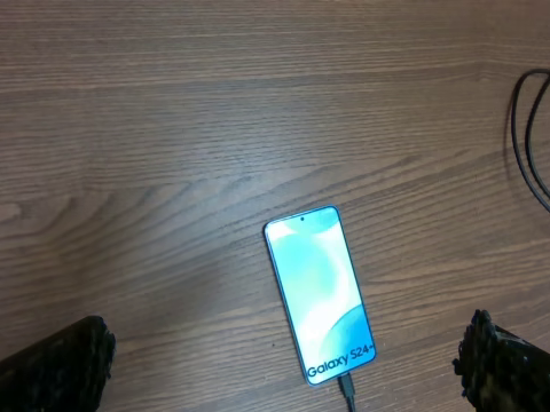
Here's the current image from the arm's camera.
Q: Give me the direct distance from point (18, 102) to point (339, 104). Measure in centimetres.
A: 28.4cm
Q: Quick one: depth of point (339, 104)? Measure in centimetres.
A: 38.1cm
Q: For the log: distance between point (411, 358) and point (108, 44)? Measure in centimetres.
A: 41.9cm
Q: distance from camera to point (411, 358)? Measure in centimetres.
A: 37.9cm
Q: Quick one: depth of point (108, 44)? Measure in centimetres.
A: 32.9cm
